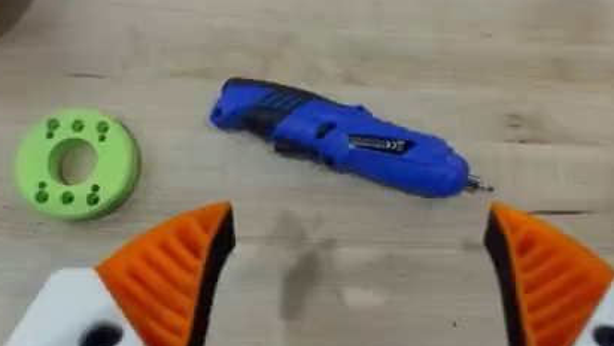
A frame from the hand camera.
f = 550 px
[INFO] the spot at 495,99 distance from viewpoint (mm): 459
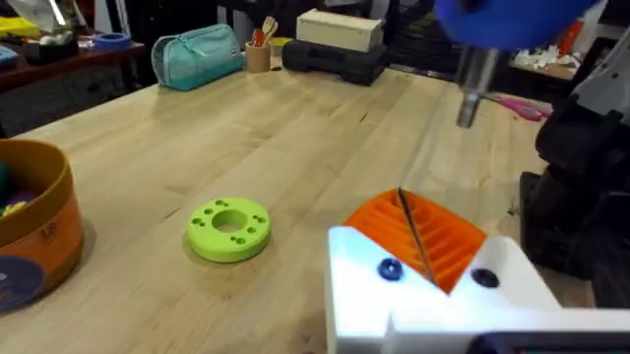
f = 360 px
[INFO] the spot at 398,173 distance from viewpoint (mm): 529
